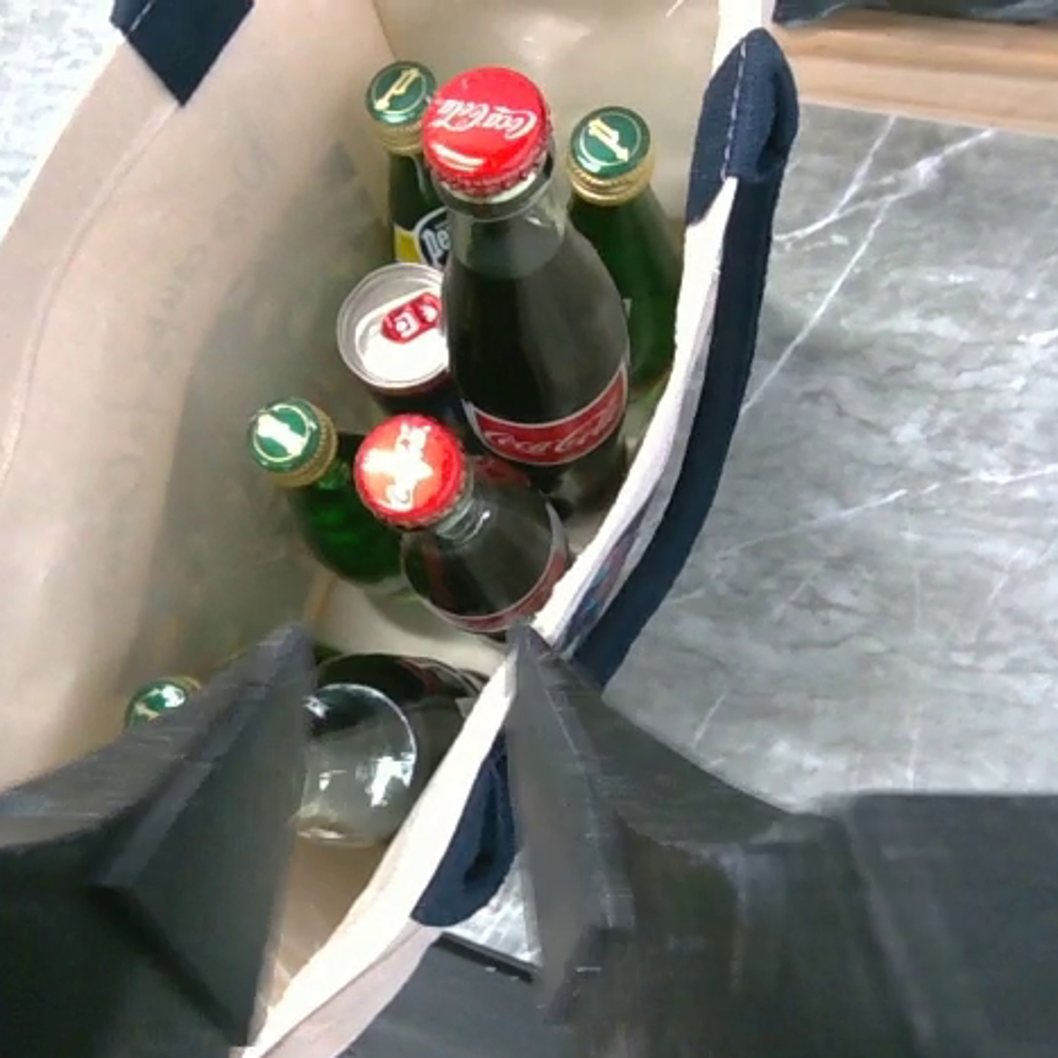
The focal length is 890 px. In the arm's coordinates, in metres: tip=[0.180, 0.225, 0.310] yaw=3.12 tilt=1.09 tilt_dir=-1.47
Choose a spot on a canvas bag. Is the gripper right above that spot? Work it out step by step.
Canvas bag: pixel (94, 526)
Going straight down, the gripper lands at: (569, 696)
Offset right in the image: about -0.136 m
Offset up in the image: about 0.050 m
Image right, in the arm's axes = (cos(yaw), sin(yaw)) = (cos(3.12), sin(3.12)) = (-1.000, 0.022)
Image up, in the arm's axes = (-sin(yaw), cos(yaw)) = (-0.022, -1.000)
Move = offset right * image right + offset up * image up = -0.136 * (-1.000, 0.022) + 0.050 * (-0.022, -1.000) = (0.135, -0.053) m
Goal = tip + move = (0.180, 0.225) + (0.135, -0.053) = (0.315, 0.172) m
Length of the move = sqrt(0.135^2 + (-0.053)^2) = 0.145 m
Lined up (within 0.02 m)? 0.145 >= 0.02, so no
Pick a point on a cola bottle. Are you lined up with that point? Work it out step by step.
Cola bottle: pixel (533, 306)
Going straight down, the gripper lands at: (569, 696)
Offset right in the image: about 0.014 m, ignoring height (the point only appears left of the landing spot because of the viewpoint)
Offset up in the image: about 0.097 m
Image right, in the arm's axes = (cos(yaw), sin(yaw)) = (cos(3.12), sin(3.12)) = (-1.000, 0.022)
Image up, in the arm's axes = (-sin(yaw), cos(yaw)) = (-0.022, -1.000)
Move = offset right * image right + offset up * image up = 0.014 * (-1.000, 0.022) + 0.097 * (-0.022, -1.000) = (-0.016, -0.097) m
Goal = tip + move = (0.180, 0.225) + (-0.016, -0.097) = (0.164, 0.128) m
Length of the move = sqrt((-0.016)^2 + (-0.097)^2) = 0.098 m
Lined up (within 0.02 m)? 0.098 >= 0.02, so no
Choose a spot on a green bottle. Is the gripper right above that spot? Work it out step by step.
Green bottle: pixel (617, 214)
Going straight down, the gripper lands at: (569, 696)
Offset right in the image: about 0.036 m
Offset up in the image: about 0.159 m
Image right, in the arm's axes = (cos(yaw), sin(yaw)) = (cos(3.12), sin(3.12)) = (-1.000, 0.022)
Image up, in the arm's axes = (-sin(yaw), cos(yaw)) = (-0.022, -1.000)
Move = offset right * image right + offset up * image up = 0.036 * (-1.000, 0.022) + 0.159 * (-0.022, -1.000) = (-0.039, -0.158) m
Goal = tip + move = (0.180, 0.225) + (-0.039, -0.158) = (0.141, 0.067) m
Length of the move = sqrt((-0.039)^2 + (-0.158)^2) = 0.163 m
Lined up (within 0.02 m)? 0.163 >= 0.02, so no
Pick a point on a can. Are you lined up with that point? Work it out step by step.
Can: pixel (390, 318)
Going straight down, the gripper lands at: (569, 696)
Offset right in the image: about -0.053 m
Offset up in the image: about 0.142 m
Image right, in the arm's axes = (cos(yaw), sin(yaw)) = (cos(3.12), sin(3.12)) = (-1.000, 0.022)
Image up, in the arm's axes = (-sin(yaw), cos(yaw)) = (-0.022, -1.000)
Move = offset right * image right + offset up * image up = -0.053 * (-1.000, 0.022) + 0.142 * (-0.022, -1.000) = (0.050, -0.143) m
Goal = tip + move = (0.180, 0.225) + (0.050, -0.143) = (0.230, 0.082) m
Length of the move = sqrt(0.050^2 + (-0.143)^2) = 0.151 m
Lined up (within 0.02 m)? 0.151 >= 0.02, so no
